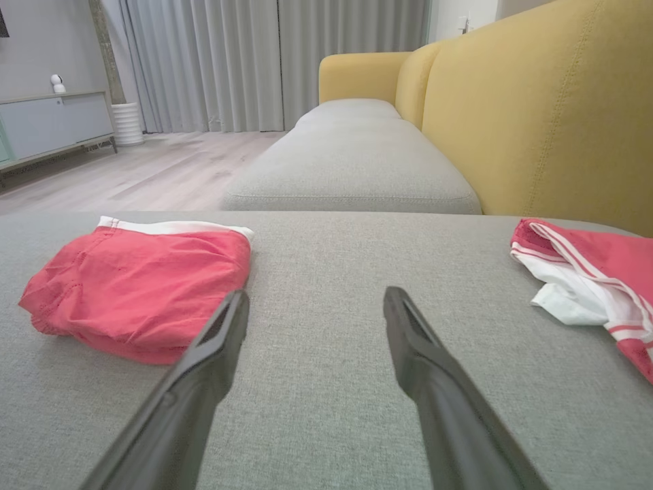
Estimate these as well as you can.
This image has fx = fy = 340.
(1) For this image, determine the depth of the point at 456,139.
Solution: About 96.9 cm.
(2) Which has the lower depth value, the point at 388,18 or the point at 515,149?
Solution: The point at 515,149.
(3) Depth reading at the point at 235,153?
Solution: About 275.2 cm.
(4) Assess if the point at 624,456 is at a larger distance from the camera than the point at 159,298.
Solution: Nope.
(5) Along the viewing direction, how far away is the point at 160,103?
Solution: About 368.3 cm.
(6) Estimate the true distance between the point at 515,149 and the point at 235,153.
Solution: About 246.0 cm.
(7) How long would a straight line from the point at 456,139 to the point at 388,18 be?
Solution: About 290.5 cm.
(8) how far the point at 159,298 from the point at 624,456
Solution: About 29.3 cm.
